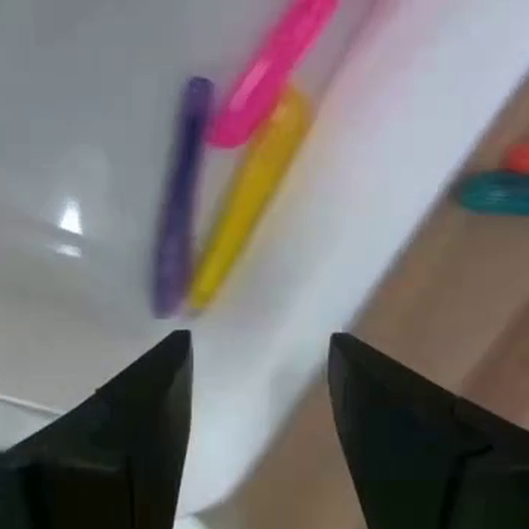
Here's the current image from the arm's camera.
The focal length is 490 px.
[request] In a NumPy image array indexed as img[row, col] with row 0 at the top, is the row index of the pink marker at pixel x=268, y=68 larger than that of the purple marker at pixel x=179, y=195?
[reply] No.
[request] If the image were rotated 180 degrees, which side would the purple marker at pixel x=179, y=195 be on, right or left?
[reply] Right.
[request] A bar sliding in from the right side of the image would reach which one last, the purple marker at pixel x=179, y=195 or the pink marker at pixel x=268, y=68?
[reply] The purple marker.
[request] Cropping in from just one edge, from which edge, top or bottom, would the yellow marker at pixel x=252, y=195 survive longer than the pink marker at pixel x=268, y=68?
[reply] Top.
